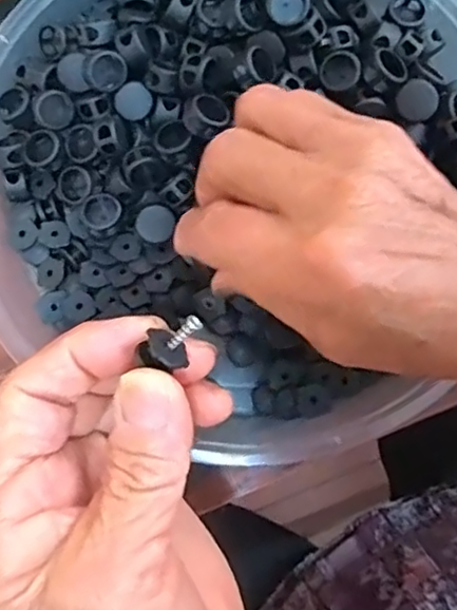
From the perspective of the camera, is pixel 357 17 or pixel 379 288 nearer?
pixel 379 288

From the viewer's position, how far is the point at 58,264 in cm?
26.8

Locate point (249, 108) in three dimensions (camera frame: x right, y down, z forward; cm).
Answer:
(0.7, -6.7, 20.6)

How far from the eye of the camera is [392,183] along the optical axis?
7.23 inches

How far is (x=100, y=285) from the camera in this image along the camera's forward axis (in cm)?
26.8

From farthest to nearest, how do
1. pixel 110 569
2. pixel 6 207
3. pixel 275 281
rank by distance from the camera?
pixel 6 207, pixel 275 281, pixel 110 569

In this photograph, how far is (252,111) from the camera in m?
0.20

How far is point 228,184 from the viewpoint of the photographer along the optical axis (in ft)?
0.68

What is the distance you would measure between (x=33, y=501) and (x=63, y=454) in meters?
0.02

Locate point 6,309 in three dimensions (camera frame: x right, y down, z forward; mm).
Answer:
(-88, 1, 248)

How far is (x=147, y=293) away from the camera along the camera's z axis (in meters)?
0.27

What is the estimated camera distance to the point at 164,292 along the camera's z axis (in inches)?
10.67

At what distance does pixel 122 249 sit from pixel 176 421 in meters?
0.11

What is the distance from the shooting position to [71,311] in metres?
0.26

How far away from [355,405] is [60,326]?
122 millimetres

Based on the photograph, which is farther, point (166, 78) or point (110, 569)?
point (166, 78)

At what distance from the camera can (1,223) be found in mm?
267

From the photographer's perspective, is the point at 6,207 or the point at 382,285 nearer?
the point at 382,285

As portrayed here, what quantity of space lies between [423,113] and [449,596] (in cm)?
21.5

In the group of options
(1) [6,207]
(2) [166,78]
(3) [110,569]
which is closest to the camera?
(3) [110,569]

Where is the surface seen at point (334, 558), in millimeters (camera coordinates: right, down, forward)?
(62, 147, 395)

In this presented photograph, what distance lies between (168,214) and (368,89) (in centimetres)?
9.7

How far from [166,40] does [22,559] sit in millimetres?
198
